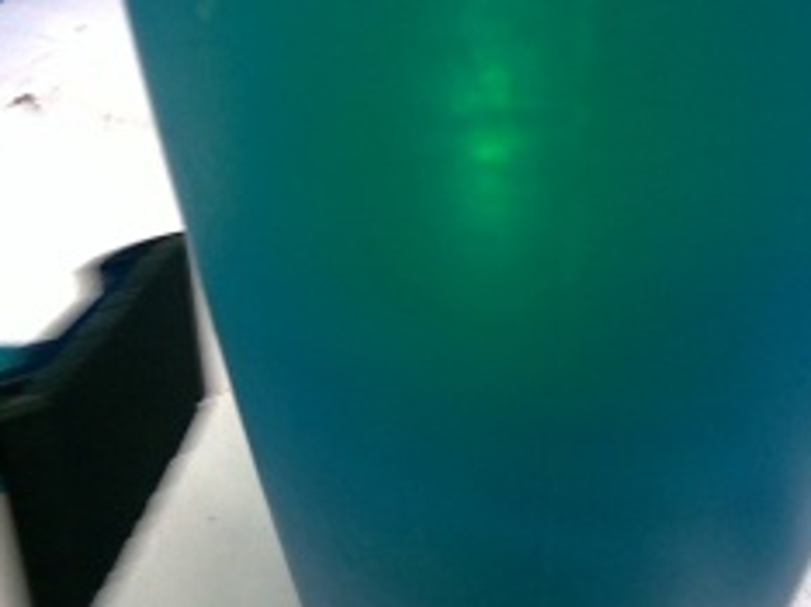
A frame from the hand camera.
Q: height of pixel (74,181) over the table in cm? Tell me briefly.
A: Its height is 0.0cm.
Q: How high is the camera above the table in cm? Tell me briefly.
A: The camera is at 13.7cm.
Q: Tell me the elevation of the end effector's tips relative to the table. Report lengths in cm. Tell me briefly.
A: The drop is 5.9cm.
